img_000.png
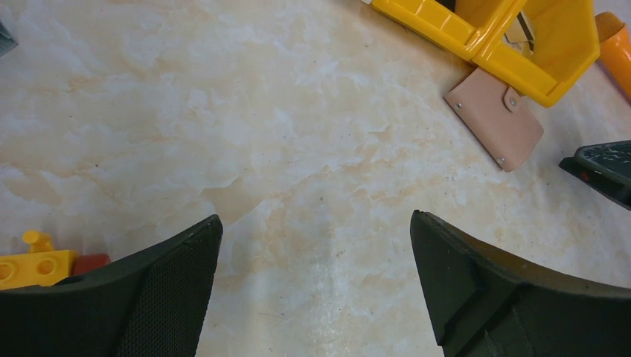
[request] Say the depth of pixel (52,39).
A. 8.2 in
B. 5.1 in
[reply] A
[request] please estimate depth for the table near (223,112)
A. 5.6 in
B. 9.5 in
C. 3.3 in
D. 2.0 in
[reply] B
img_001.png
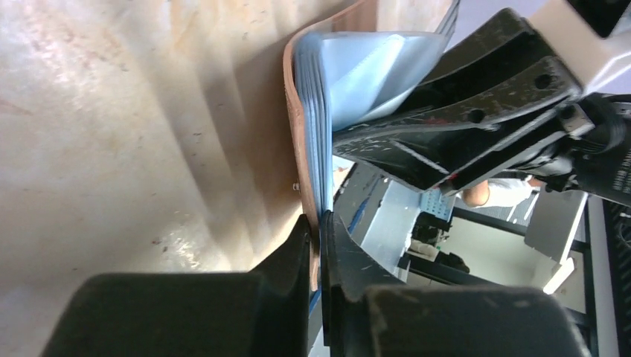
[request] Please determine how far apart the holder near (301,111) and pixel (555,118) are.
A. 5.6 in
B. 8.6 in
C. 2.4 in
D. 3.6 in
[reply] A
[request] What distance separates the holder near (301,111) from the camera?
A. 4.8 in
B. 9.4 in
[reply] A
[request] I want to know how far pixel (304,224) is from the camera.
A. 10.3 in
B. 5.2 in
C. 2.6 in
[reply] B
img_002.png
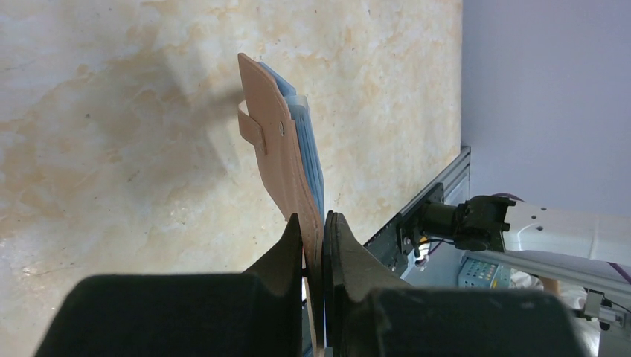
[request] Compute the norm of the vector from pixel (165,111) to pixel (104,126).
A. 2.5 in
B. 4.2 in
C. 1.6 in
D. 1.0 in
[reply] C
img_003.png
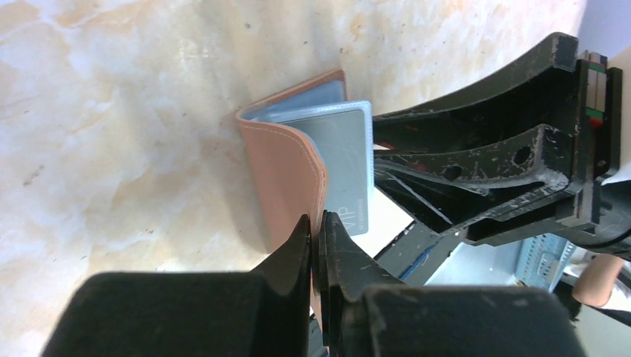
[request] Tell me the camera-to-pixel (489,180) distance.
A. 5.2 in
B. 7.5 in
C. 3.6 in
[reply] A
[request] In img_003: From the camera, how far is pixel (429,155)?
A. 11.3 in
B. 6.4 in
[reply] B
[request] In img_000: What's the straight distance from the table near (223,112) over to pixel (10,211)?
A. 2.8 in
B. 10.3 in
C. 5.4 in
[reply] C
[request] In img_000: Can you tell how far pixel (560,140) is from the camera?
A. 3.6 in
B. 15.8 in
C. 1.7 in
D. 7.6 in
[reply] B
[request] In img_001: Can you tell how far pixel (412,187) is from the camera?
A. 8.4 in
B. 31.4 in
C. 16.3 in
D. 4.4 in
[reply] A
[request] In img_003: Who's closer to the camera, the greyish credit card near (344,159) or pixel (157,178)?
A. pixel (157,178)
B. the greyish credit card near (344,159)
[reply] A
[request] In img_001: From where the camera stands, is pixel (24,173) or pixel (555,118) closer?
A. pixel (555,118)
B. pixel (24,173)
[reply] B
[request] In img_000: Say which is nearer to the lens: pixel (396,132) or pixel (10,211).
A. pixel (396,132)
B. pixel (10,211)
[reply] B
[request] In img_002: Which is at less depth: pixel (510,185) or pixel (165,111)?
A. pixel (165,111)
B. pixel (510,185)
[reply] A
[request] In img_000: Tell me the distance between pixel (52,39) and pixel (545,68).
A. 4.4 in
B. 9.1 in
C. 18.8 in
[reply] C
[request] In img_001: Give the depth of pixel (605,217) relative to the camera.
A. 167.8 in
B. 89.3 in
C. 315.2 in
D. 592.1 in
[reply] A
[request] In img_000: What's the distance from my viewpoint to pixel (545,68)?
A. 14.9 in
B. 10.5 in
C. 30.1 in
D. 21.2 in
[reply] A
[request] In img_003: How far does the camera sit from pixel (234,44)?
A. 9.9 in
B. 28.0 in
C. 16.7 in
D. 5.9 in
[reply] D
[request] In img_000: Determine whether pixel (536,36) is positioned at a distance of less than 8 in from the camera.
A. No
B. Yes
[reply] A
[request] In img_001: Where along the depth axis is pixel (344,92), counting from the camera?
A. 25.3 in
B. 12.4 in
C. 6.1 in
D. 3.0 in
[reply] C
